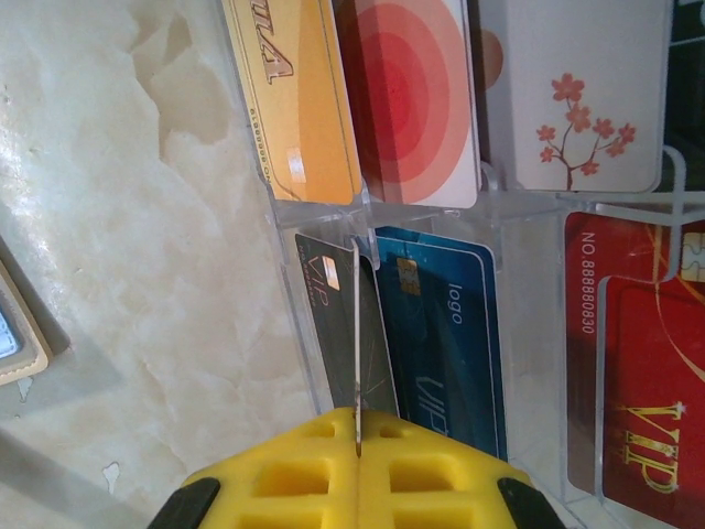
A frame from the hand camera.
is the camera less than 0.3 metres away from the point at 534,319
Yes.
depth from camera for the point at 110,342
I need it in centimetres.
Close to 16.8 centimetres.
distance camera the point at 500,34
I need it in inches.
Its depth is about 3.4 inches.
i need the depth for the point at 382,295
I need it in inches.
Its depth is about 5.3 inches.
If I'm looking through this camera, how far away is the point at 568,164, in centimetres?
Close to 8.8 centimetres.
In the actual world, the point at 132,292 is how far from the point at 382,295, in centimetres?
I get 9.7 centimetres.
